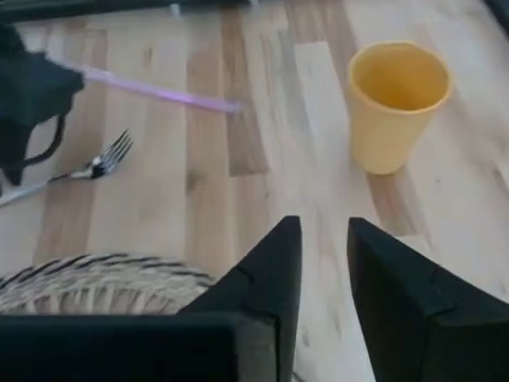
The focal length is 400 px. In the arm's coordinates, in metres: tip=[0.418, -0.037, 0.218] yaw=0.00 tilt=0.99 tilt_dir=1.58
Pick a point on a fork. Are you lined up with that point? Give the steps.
Fork: at (31, 189)
Where the gripper would land if lowered vertically: (309, 370)
Error right in the image ≈ -0.260 m
Error up in the image ≈ 0.152 m
Image right, in the arm's axes = (cos(yaw), sin(yaw)) = (cos(0.00), sin(0.00)) = (1.000, 0.000)
Image up, in the arm's axes = (-sin(yaw), cos(yaw)) = (0.000, 1.000)
Move = error right × image right + error up × image up = -0.260 × (1.000, 0.000) + 0.152 × (0.000, 1.000) = (-0.260, 0.152) m
Target = tip + move = (0.418, -0.037) + (-0.260, 0.152) = (0.158, 0.115) m
Distance to move = √((-0.260)² + 0.152²) = 0.301 m
Lined up (within 0.02 m)? 0.301 ≥ 0.02, so no
